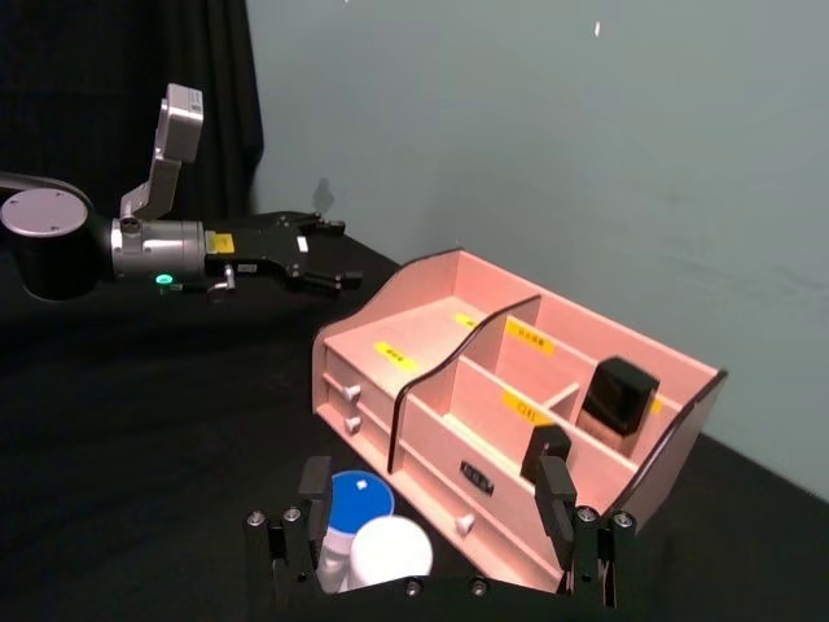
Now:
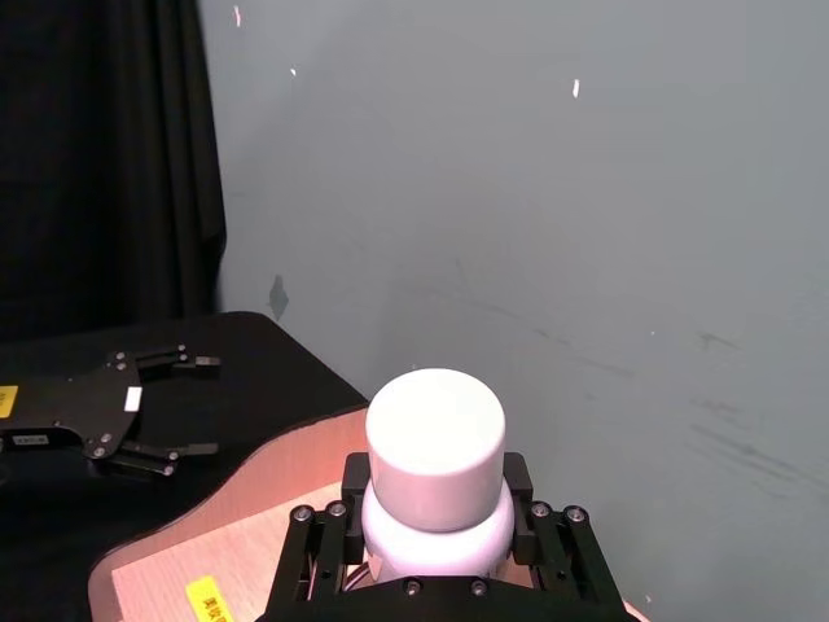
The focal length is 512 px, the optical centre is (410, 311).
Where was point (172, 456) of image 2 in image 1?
[337, 278]
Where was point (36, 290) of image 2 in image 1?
[109, 194]
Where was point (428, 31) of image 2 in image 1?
out of view
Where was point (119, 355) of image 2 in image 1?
[282, 217]
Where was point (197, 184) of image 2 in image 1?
[238, 98]
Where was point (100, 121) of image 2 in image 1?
[152, 37]
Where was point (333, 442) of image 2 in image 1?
[436, 273]
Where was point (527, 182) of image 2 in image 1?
[557, 96]
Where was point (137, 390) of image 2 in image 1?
[303, 239]
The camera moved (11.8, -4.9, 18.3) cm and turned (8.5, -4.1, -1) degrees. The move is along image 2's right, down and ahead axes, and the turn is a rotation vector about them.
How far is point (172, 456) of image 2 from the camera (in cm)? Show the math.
Same point in image 1: (337, 278)
Lens distortion: small
Without the rotation = (337, 278) rotated by (-8.5, 4.1, 1) degrees = (374, 353)
Shift in x = 374 - 172 = 202 px
Pixels from centre = 374 - 410 = -36 px
Depth = (focal length × move right - pixels from centre × move ahead) / shift = (512 × 11.8 - (-36) × 18.3) / 202 = (6041.6 - (-658.8)) / 202 = 6700.4 / 202 = 33.2 cm
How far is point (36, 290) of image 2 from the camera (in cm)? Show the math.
Same point in image 1: (109, 194)
Lens distortion: small
Without the rotation = (109, 194) rotated by (-8.5, 4.1, 1) degrees = (164, 270)
Shift in x = 164 - 36 = 128 px
Pixels from centre = 164 - 410 = -246 px
Depth = (focal length × move right - pixels from centre × move ahead) / shift = (512 × 11.8 - (-246) × 18.3) / 128 = (6041.6 - (-4501.8)) / 128 = 10543.4 / 128 = 82.4 cm
